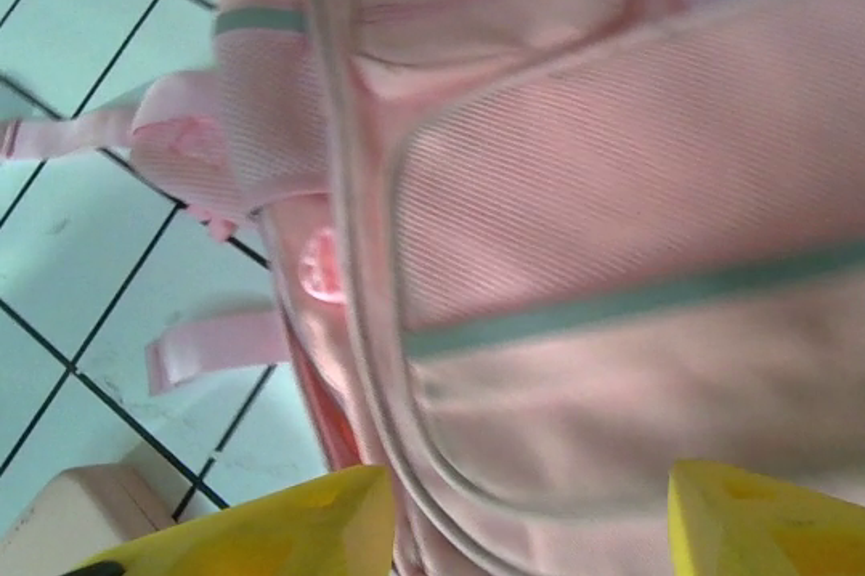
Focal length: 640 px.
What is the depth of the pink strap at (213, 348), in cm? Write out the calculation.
Physical size: about 2.5 cm
Edge pixels: (206, 319), (219, 369)
Size in pixels = sqrt((219 - 206)^2 + (369 - 319)^2) = 52 px
Depth = focal length * physical size / size in pixels = 640 * 2.5 / 52 = 30.8 cm
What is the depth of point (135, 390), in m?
0.310
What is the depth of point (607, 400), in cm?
16.7
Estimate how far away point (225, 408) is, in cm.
29.5
